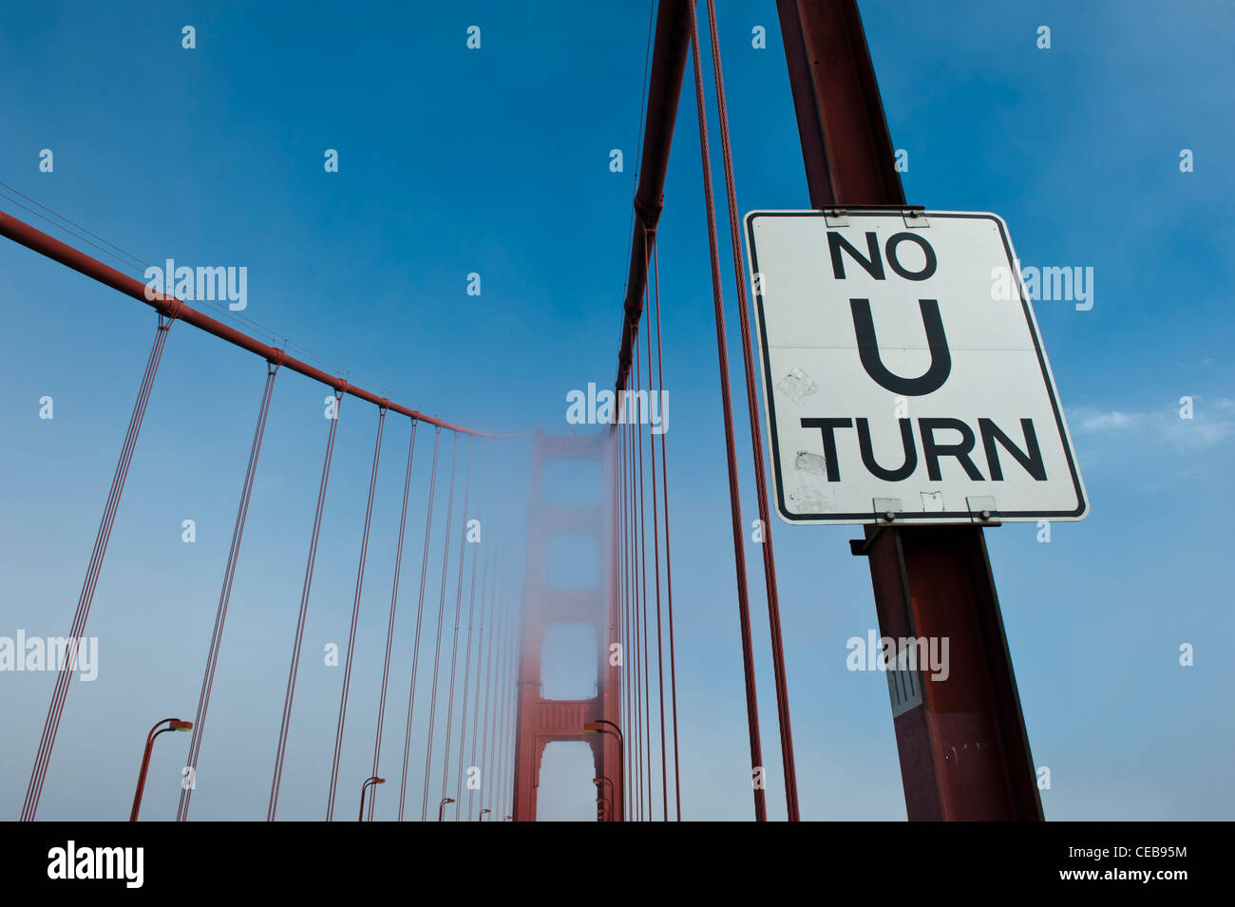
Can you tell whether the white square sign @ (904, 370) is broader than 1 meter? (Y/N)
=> N
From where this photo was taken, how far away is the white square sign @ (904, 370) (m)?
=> 1.58
